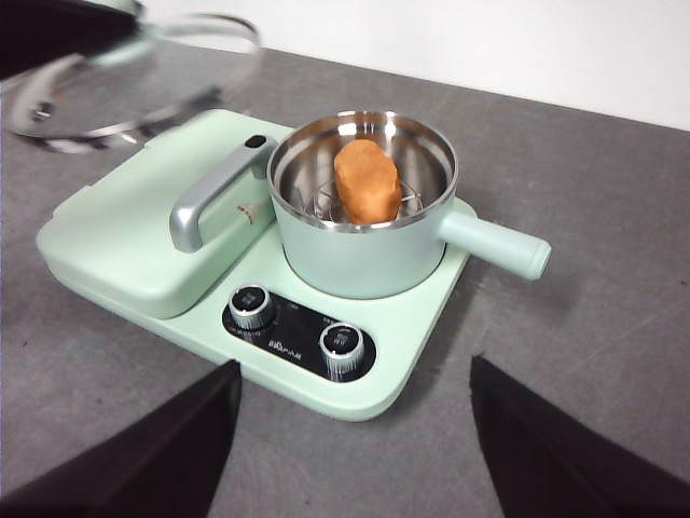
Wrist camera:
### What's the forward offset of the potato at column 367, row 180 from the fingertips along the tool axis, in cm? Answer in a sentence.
Along the gripper's pointing direction, the potato at column 367, row 180 lies ahead of the fingertips by 28.2 cm.

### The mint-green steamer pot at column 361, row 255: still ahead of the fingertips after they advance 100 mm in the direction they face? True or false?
true

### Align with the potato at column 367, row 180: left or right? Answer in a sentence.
Horizontally, the potato at column 367, row 180 is offset from the gripper to the right.

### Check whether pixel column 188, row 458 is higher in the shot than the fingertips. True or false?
False.

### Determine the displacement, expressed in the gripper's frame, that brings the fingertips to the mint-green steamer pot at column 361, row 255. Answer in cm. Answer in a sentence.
In the gripper's own frame, the offset from the fingertips to the mint-green steamer pot at column 361, row 255 is 0.6 cm right, 6.0 cm down and 24.0 cm forward.

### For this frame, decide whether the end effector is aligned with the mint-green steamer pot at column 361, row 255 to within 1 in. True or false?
false

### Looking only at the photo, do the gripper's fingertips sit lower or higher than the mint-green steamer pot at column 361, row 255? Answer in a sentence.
The gripper's fingertips are lower in the photo.

